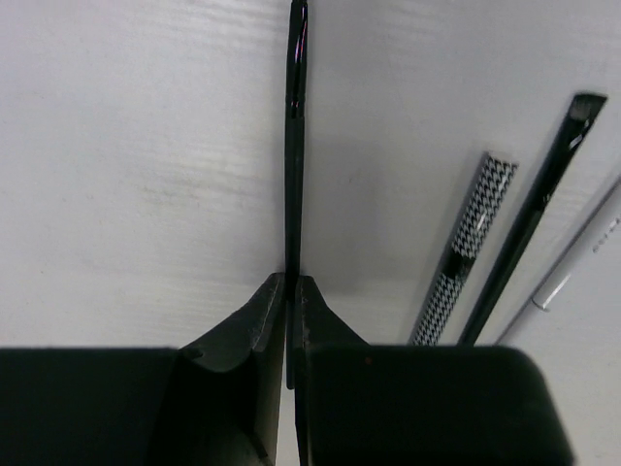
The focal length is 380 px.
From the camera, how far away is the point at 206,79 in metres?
0.113

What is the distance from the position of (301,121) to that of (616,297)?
13.7 cm

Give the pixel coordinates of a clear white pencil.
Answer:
(576,263)

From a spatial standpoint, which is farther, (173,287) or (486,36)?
(173,287)

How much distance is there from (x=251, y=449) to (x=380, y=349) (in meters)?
0.045

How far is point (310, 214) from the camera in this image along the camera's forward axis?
134 mm

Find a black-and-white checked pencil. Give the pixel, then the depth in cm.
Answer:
(470,254), 13.0 cm

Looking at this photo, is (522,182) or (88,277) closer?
(522,182)

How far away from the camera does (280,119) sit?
118 millimetres

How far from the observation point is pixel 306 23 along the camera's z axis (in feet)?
0.340

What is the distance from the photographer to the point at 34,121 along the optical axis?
0.122m

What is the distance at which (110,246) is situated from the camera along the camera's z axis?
5.71 inches

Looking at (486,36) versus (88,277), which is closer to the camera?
(486,36)

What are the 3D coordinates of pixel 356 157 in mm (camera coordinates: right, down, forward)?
(16, -26, 123)

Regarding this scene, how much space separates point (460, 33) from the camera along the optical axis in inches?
4.07

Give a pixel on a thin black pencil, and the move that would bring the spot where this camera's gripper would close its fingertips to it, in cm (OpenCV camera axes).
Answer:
(293,145), offset (0.1, -4.7, -3.0)

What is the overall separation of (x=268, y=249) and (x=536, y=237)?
0.316 feet

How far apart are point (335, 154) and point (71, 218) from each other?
100 millimetres

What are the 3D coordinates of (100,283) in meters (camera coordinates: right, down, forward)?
(-0.085, 0.018, 0.154)

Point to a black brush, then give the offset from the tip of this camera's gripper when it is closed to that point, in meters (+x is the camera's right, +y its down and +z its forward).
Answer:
(532,216), offset (0.081, -0.024, -0.023)

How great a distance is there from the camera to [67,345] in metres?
0.174
